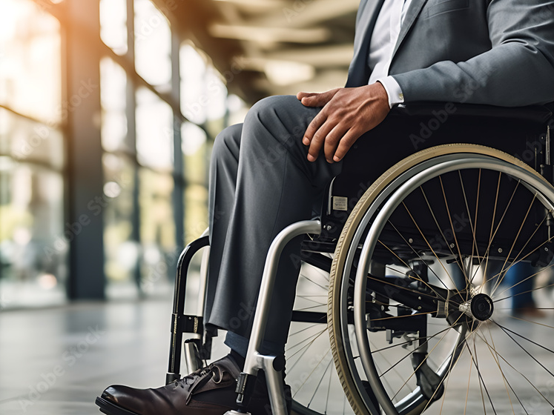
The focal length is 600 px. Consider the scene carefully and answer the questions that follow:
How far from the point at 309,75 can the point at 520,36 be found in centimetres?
1179

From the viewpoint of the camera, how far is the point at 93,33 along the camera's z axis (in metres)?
7.02

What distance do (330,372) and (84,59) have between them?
19.8ft

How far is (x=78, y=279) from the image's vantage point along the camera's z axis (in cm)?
687

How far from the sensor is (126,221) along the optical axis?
7.91 metres

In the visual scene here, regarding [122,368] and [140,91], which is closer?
[122,368]

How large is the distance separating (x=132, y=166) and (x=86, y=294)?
194 cm

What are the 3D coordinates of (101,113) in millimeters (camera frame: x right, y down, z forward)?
(-2153, -1158, 7220)

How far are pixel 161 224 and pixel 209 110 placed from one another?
2.79 metres

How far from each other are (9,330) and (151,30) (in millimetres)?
5802

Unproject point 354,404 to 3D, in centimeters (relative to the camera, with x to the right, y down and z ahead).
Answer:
(11, 28, 86)

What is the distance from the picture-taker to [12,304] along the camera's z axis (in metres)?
5.67

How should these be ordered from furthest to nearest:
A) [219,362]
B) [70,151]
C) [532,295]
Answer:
1. [70,151]
2. [532,295]
3. [219,362]

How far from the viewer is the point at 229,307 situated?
2.92ft

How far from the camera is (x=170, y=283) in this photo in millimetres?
9826

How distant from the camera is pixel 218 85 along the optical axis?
1210 cm

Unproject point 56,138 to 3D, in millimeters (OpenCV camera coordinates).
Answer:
(-2533, -798, 6756)

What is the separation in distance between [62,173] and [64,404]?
582cm

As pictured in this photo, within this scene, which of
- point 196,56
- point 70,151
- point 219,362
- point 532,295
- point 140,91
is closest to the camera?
point 219,362

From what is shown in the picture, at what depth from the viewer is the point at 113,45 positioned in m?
7.43

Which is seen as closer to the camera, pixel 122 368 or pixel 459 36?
pixel 459 36

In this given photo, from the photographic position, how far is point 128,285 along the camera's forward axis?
26.3 ft

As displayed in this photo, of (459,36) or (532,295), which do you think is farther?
(532,295)
